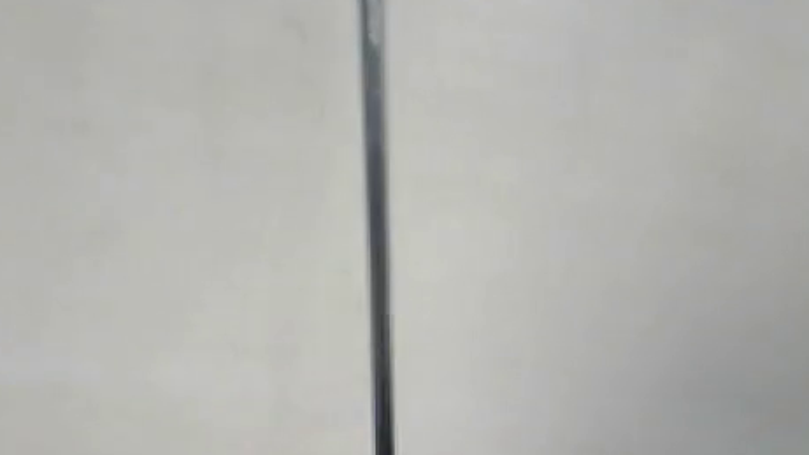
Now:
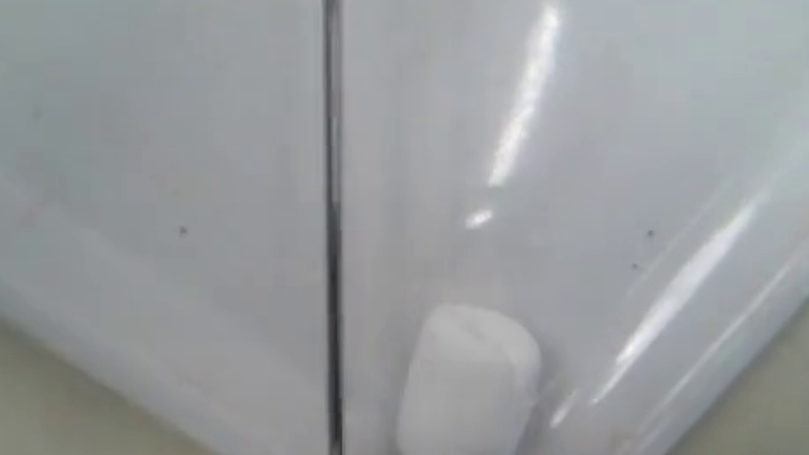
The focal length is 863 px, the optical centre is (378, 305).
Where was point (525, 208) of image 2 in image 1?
out of view
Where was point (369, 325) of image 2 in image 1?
out of view
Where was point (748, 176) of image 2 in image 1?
out of view
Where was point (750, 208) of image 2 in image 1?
out of view
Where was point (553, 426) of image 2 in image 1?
out of view
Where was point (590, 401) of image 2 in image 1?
out of view
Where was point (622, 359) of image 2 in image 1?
out of view
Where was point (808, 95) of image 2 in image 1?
out of view
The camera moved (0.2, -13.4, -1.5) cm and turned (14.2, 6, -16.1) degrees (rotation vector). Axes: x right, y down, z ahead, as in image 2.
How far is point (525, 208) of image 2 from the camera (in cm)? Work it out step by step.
Same point in image 1: out of view, so can't triangulate
Depth by eye ≈ 14.4 cm
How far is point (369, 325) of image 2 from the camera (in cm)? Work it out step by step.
Same point in image 1: out of view, so can't triangulate
Depth by eye ≈ 14.7 cm
